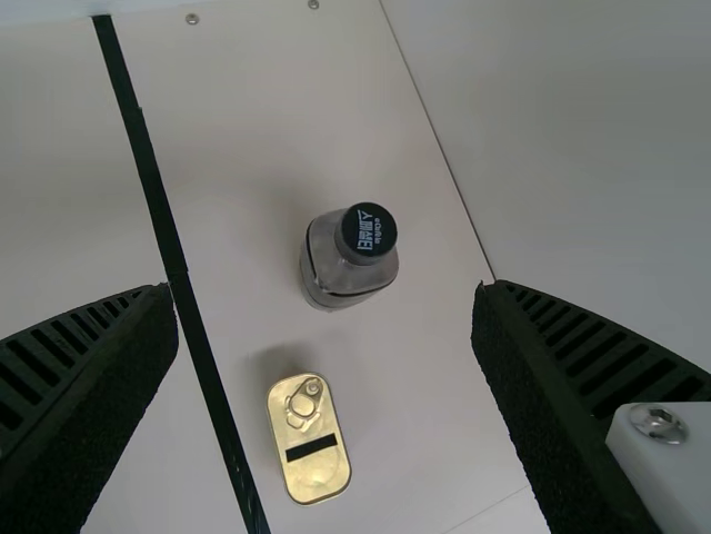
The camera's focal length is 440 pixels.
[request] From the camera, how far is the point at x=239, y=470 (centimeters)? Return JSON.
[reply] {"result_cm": 38.4}
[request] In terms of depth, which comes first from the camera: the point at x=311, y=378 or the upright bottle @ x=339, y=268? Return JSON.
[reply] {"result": "upright bottle @ x=339, y=268"}
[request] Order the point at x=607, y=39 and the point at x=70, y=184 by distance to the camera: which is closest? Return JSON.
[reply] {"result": "point at x=607, y=39"}
